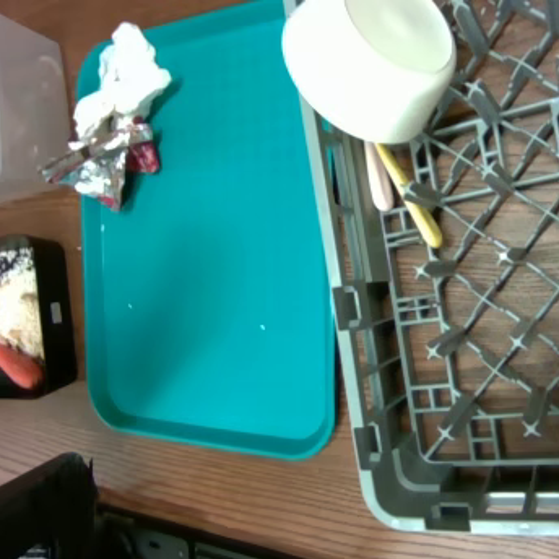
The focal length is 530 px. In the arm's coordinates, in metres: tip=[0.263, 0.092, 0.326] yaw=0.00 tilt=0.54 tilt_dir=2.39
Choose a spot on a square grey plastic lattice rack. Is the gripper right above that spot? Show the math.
Square grey plastic lattice rack: pixel (530, 338)
Where the gripper would land: (516, 311)
Gap right in the image: about 0.010 m
Gap up in the image: about -0.020 m
Image right, in the arm's axes = (cos(yaw), sin(yaw)) = (cos(0.00), sin(0.00)) = (1.000, 0.000)
Image up, in the arm's axes = (-sin(yaw), cos(yaw)) = (0.000, 1.000)
Move = gap right * image right + gap up * image up = 0.010 * (1.000, 0.000) + (-0.020) * (0.000, 1.000) = (0.010, -0.020) m
Goal = tip + move = (0.263, 0.092) + (0.010, -0.020) = (0.273, 0.072) m
Distance to move = sqrt(0.010^2 + (-0.020)^2) = 0.022 m
Lined up (within 0.02 m)? 0.022 >= 0.02, so no
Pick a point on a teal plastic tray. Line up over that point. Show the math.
Teal plastic tray: pixel (208, 322)
Where the gripper would land: (516, 311)
Gap right in the image: about -0.291 m
Gap up in the image: about -0.028 m
Image right, in the arm's axes = (cos(yaw), sin(yaw)) = (cos(0.00), sin(0.00)) = (1.000, 0.000)
Image up, in the arm's axes = (-sin(yaw), cos(yaw)) = (0.000, 1.000)
Move = gap right * image right + gap up * image up = -0.291 * (1.000, 0.000) + (-0.028) * (0.000, 1.000) = (-0.291, -0.028) m
Goal = tip + move = (0.263, 0.092) + (-0.291, -0.028) = (-0.028, 0.064) m
Distance to move = sqrt((-0.291)^2 + (-0.028)^2) = 0.292 m
Lined up before moving (within 0.02 m)? 0.292 >= 0.02, so no
